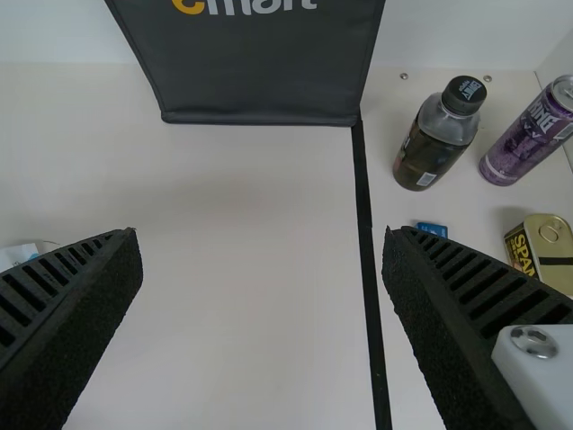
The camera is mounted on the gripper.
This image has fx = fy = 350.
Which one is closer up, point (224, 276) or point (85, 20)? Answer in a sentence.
Of point (85, 20) and point (224, 276), the one nearer the lens is point (224, 276).
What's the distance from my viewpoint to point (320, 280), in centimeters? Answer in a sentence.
Looking through the camera, point (320, 280) is about 44.2 centimetres away.
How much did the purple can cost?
Can't tell from the photo
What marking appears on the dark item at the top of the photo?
Yellow and white lettering
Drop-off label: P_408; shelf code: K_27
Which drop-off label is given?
The drop-off label is P_408.
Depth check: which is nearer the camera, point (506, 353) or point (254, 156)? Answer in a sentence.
Checking point (506, 353) against point (254, 156), the one with less depth is point (506, 353).
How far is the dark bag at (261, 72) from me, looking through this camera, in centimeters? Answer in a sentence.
Looking through the camera, the dark bag at (261, 72) is about 45.7 centimetres away.
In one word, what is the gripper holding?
Nothing
